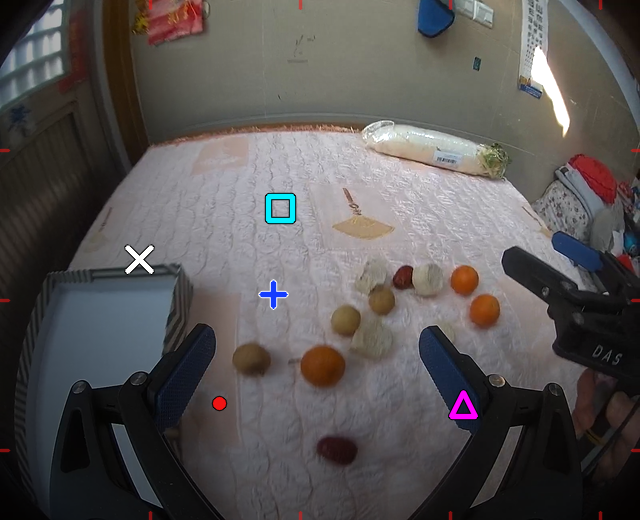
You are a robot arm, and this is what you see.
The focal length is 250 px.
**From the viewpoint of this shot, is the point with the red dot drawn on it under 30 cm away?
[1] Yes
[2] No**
1

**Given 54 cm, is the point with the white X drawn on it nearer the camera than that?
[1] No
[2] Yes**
2

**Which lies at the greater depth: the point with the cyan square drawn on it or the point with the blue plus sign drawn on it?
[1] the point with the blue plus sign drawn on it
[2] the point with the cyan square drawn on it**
2

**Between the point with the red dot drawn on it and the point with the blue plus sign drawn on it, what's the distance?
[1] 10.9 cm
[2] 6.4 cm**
1

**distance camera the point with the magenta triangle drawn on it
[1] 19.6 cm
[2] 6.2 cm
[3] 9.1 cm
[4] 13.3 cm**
2

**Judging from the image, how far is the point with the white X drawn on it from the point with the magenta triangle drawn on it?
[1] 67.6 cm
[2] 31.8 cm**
2

